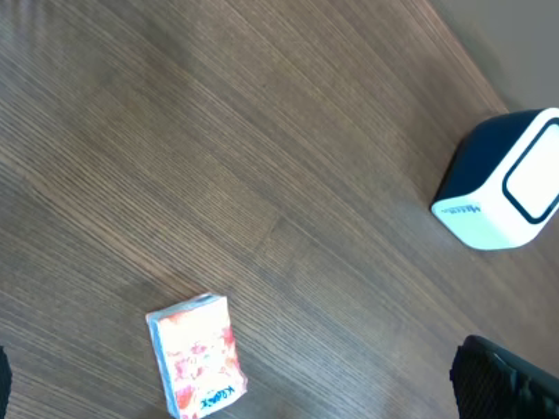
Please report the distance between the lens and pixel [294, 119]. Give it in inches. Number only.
14.7

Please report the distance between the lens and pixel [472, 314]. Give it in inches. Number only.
19.3

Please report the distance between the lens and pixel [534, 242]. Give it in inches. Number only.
21.8

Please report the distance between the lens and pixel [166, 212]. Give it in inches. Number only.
12.3

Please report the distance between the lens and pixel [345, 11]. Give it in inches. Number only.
16.1

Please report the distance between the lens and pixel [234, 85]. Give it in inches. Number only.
13.6

